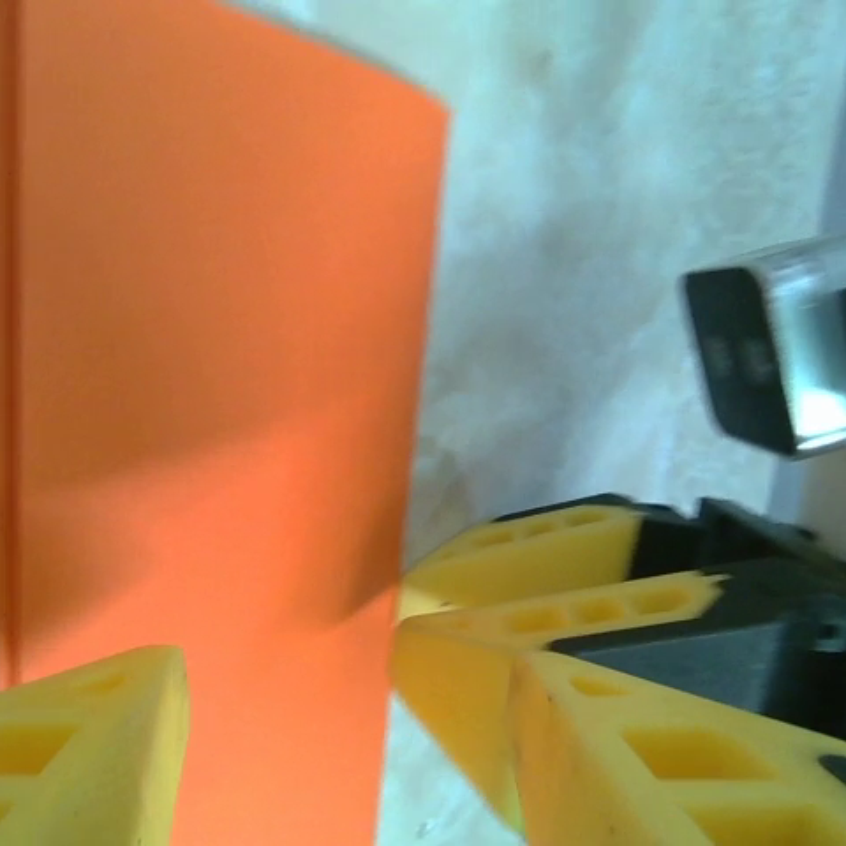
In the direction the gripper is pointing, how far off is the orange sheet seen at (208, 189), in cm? Approx. 4.6 centimetres.
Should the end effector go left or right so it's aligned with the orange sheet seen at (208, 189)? Left.
